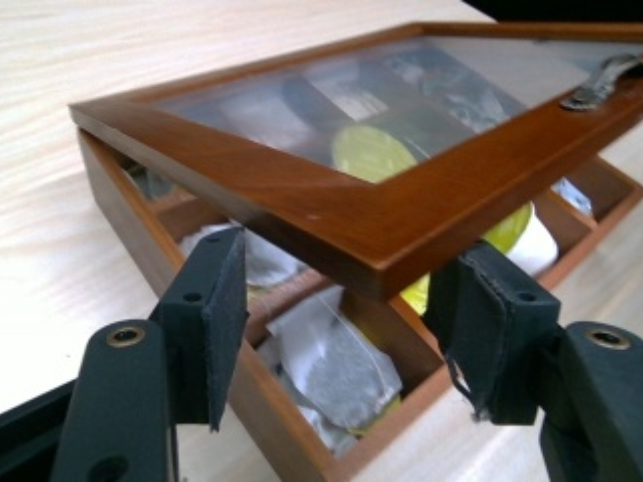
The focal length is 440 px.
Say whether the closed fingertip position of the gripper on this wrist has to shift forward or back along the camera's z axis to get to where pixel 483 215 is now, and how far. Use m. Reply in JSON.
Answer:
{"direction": "back", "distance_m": 0.025}

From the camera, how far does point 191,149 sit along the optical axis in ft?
0.464

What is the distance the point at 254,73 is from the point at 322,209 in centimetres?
20.2

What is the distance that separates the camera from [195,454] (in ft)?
0.569

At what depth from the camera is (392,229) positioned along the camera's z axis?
0.268ft

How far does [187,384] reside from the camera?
0.245 feet

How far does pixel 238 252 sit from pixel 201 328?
1.05 inches

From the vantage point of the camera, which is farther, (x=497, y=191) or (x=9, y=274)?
(x=9, y=274)

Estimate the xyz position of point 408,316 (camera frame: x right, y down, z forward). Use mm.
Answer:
(34, 29, 172)

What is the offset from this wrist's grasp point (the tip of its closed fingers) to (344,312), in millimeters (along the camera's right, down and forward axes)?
(5, 23, 71)

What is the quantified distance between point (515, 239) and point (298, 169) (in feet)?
0.496

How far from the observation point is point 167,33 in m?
0.372

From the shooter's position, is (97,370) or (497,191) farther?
(497,191)

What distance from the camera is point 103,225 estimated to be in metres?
0.232

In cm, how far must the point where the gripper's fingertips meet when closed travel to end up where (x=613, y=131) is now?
9.0

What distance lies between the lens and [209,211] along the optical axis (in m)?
0.201

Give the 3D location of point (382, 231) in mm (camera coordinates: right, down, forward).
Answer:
(11, -2, 82)

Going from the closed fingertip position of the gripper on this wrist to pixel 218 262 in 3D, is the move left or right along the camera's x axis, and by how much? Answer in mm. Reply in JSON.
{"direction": "left", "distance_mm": 25}

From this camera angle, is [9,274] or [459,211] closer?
[459,211]

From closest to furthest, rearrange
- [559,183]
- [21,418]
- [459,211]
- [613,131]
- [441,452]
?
[21,418] < [459,211] < [613,131] < [441,452] < [559,183]

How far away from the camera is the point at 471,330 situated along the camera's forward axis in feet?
0.275

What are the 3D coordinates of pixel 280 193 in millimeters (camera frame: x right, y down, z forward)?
(-9, -10, 96)

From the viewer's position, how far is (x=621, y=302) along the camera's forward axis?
27.6 centimetres

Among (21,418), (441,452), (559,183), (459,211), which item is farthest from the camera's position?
(559,183)

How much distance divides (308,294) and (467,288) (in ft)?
0.316

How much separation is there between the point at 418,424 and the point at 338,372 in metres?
0.058

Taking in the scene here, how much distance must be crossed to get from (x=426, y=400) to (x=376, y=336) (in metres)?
0.035
